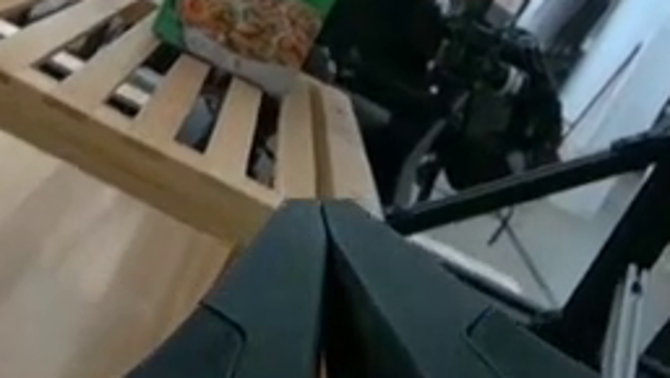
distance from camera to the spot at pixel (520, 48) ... 184 cm
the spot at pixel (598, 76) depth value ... 503 cm
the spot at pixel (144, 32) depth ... 39 cm
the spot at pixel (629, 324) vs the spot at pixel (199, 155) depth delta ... 50 cm
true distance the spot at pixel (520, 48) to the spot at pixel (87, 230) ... 142 cm
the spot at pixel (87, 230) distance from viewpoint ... 57 cm
